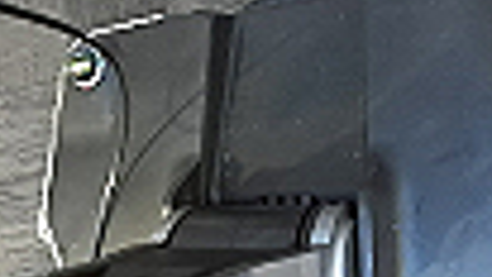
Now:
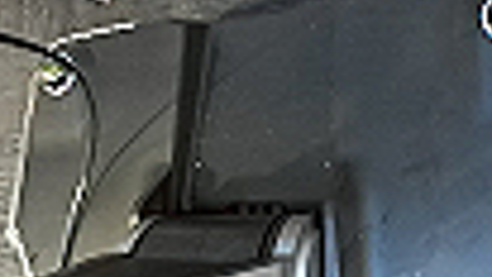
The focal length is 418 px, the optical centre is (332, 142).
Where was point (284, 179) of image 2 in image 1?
[313, 169]
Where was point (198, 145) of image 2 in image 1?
[226, 136]
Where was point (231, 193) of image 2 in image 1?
[260, 184]
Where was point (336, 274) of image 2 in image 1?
[370, 264]
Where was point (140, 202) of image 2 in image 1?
[171, 194]
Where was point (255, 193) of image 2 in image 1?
[284, 184]
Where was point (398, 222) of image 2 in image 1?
[433, 211]
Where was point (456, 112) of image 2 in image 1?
[490, 99]
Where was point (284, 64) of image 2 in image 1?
[311, 55]
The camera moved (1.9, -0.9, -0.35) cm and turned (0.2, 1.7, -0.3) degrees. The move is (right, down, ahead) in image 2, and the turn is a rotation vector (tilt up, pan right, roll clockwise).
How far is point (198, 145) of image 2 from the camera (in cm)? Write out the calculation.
Match in image 1: (226, 136)
Lens distortion: small
Corrected for the turn = (226, 136) rotated by (-0.2, -1.7, 0.3) degrees = (213, 137)
Parallax in x = 213 - 198 = 15 px
Pixels from centre = 213 - 332 = -119 px
Depth = (focal length * move right - pixels from centre * move ahead) / parallax = (418 * 1.9 - (-119) * (-0.35)) / 15 = (794.2 - 41.65) / 15 = 752.55 / 15 = 50.2 cm
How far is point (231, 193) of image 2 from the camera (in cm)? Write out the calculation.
Match in image 1: (260, 184)
Lens distortion: small
Corrected for the turn = (260, 184) rotated by (-0.2, -1.7, 0.3) degrees = (247, 185)
Parallax in x = 247 - 231 = 16 px
Pixels from centre = 247 - 332 = -85 px
Depth = (focal length * move right - pixels from centre * move ahead) / parallax = (418 * 1.9 - (-85) * (-0.35)) / 16 = (794.2 - 29.75) / 16 = 764.45 / 16 = 47.8 cm
